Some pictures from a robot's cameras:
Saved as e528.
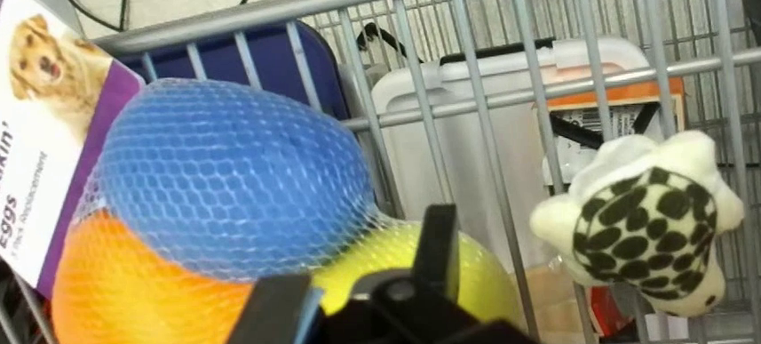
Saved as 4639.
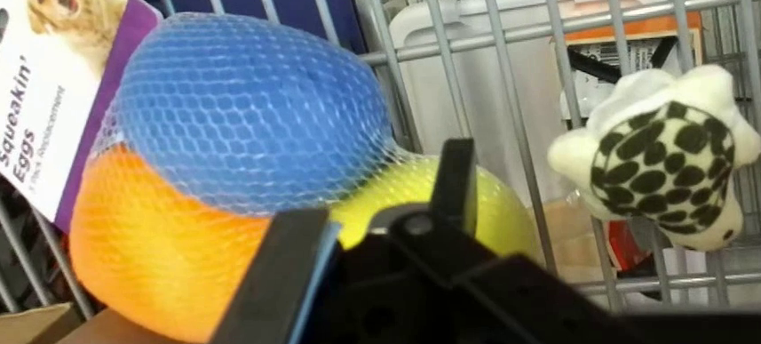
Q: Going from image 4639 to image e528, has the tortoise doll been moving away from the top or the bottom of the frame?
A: The top
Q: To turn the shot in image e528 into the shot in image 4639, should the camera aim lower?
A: Yes
